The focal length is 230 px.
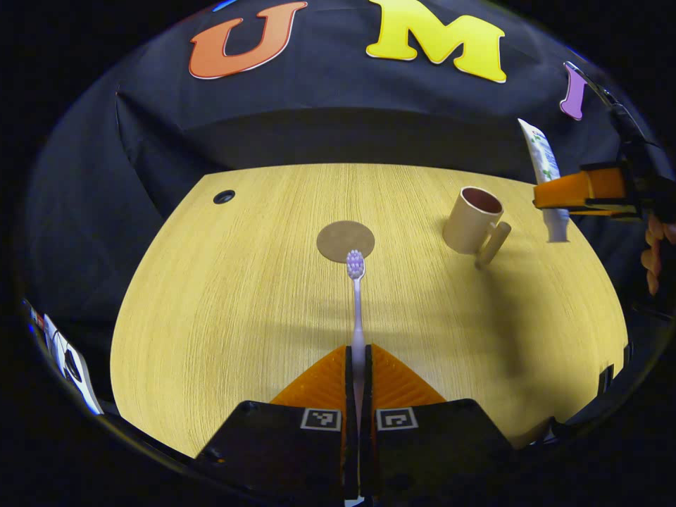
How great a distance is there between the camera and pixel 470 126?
0.448 metres

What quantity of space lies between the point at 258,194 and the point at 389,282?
374 mm

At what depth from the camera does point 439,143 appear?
1.739 ft

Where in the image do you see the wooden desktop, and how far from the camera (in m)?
[229, 303], 0.308 m

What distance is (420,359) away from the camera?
0.243m

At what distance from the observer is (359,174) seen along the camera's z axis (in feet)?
1.789

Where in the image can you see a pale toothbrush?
(357, 303)

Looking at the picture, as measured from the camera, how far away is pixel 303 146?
1.810 ft

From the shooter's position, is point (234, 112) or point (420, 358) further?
point (234, 112)

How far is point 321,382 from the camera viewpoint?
0.098 meters

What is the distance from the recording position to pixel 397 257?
1.177ft

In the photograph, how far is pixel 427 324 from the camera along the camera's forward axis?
0.275 meters

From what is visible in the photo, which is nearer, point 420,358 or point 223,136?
point 420,358

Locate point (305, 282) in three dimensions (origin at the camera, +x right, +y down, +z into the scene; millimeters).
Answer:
(-49, 48, 332)

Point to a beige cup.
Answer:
[473,220]

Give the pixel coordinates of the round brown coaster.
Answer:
[346, 241]

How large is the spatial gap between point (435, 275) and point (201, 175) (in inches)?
29.28

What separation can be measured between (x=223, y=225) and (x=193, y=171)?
368 millimetres

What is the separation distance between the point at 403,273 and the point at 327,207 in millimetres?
220

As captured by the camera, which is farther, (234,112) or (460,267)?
(234,112)

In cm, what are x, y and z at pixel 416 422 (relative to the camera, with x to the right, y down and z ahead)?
(2.6, 6.9, 5.5)
